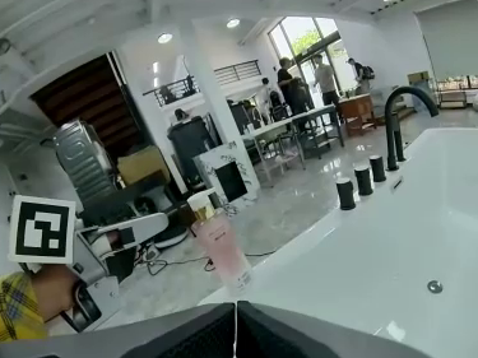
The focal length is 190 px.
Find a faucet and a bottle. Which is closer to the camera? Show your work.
Faucet: at (393, 135), depth ~ 53.7 cm
Bottle: at (212, 227), depth ~ 34.5 cm
Compare the depths: 34.5 < 53.7
Closer to the camera: bottle
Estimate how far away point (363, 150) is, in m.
2.518
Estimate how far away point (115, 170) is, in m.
2.407
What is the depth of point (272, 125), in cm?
253.8
